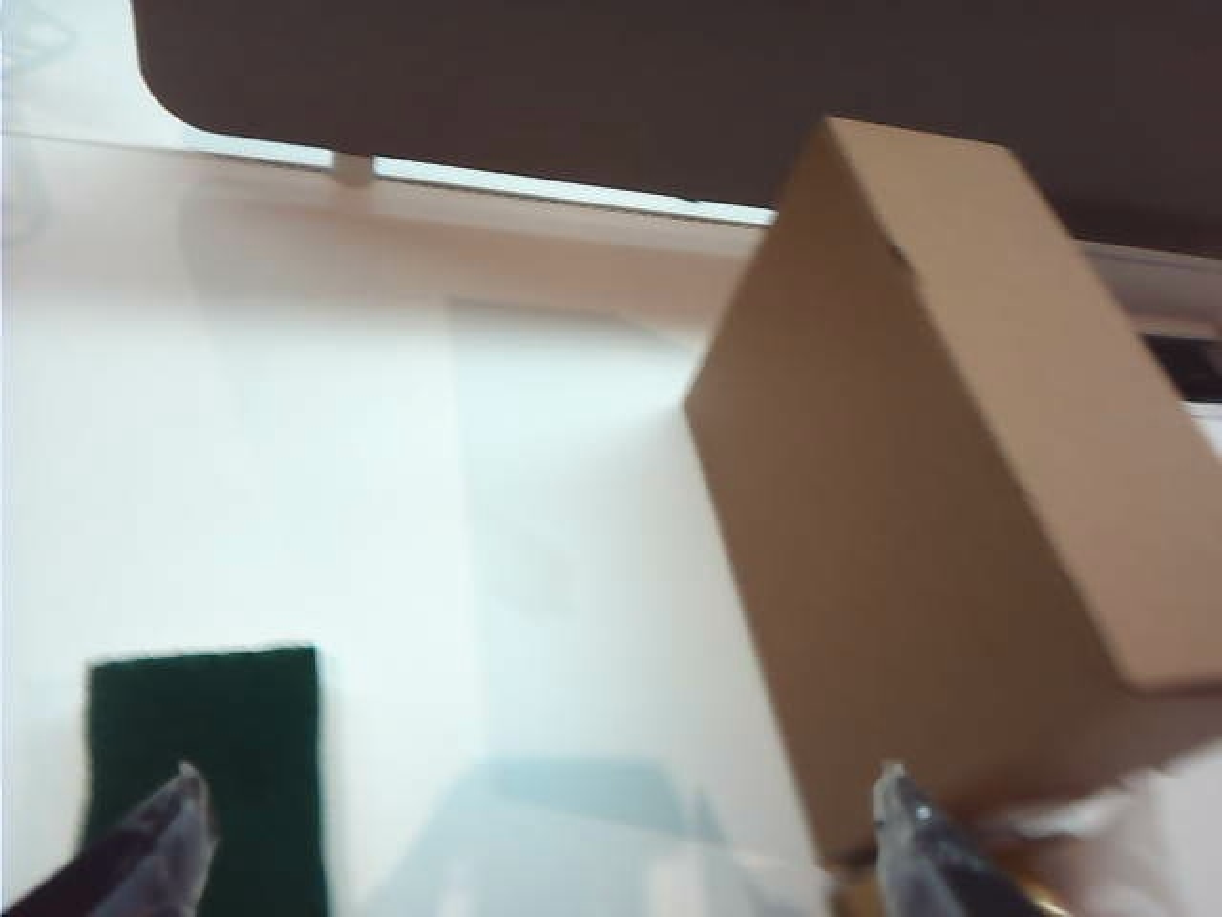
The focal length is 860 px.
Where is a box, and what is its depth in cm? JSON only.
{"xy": [955, 497], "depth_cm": 26.9}
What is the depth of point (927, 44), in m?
0.49
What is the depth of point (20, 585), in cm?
31.2
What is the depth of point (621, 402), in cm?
46.3
